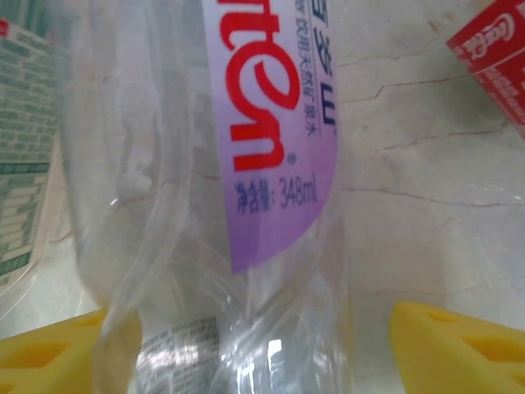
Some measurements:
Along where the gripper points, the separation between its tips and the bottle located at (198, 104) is 2.1 cm.
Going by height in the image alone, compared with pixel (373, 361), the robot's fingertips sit higher.
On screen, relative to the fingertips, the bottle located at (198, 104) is higher.
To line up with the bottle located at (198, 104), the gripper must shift left.
